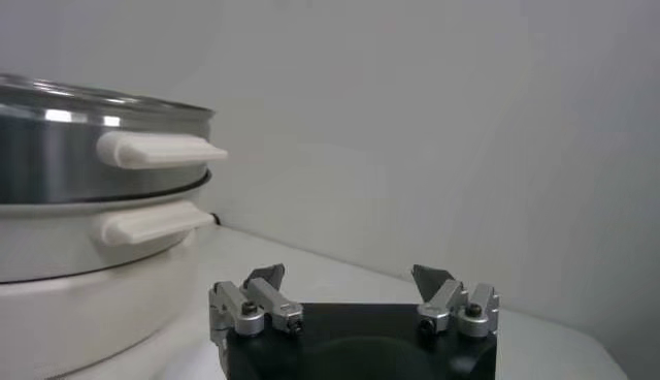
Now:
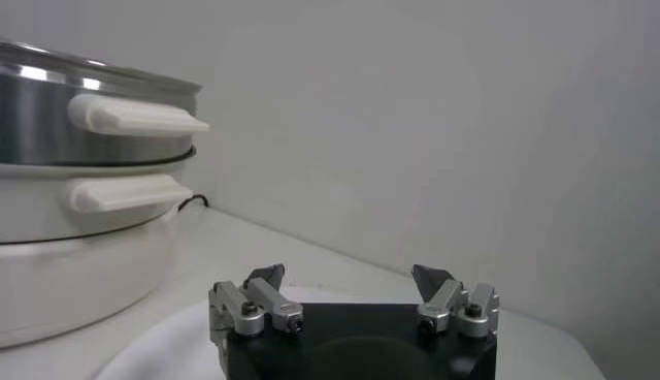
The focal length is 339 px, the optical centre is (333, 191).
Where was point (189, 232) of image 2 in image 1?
[204, 252]
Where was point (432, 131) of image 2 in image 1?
[438, 140]
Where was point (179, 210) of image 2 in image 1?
[196, 231]
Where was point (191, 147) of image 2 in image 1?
[206, 171]
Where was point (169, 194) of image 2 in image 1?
[194, 221]
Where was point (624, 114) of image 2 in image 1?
[628, 114]
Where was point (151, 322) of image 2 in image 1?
[177, 346]
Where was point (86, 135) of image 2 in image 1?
[112, 171]
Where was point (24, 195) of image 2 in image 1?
[57, 232]
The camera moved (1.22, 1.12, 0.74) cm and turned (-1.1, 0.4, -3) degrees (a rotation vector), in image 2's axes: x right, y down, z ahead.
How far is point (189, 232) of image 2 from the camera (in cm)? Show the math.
Same point in image 1: (204, 252)
Lens distortion: small
Corrected for the turn = (204, 252) rotated by (1.1, -0.4, 3) degrees = (199, 239)
Parallax in x = 199 − 189 = 10 px
Pixels from centre = 199 − 333 = -134 px
Depth = (focal length × move right − pixels from centre × move ahead) ÷ parallax = (339 × 1.22 − (-134) × 0.74) ÷ 10 = (413.58 − (-99.16)) ÷ 10 = 512.74 ÷ 10 = 51.3 cm
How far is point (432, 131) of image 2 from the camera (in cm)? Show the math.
Same point in image 1: (438, 140)
Lens distortion: small
Corrected for the turn = (438, 140) rotated by (1.1, -0.4, 3) degrees = (438, 139)
Parallax in y = 139 − 131 = 8 px, too small to triangulate
Estimated depth ≈ 49.7 cm
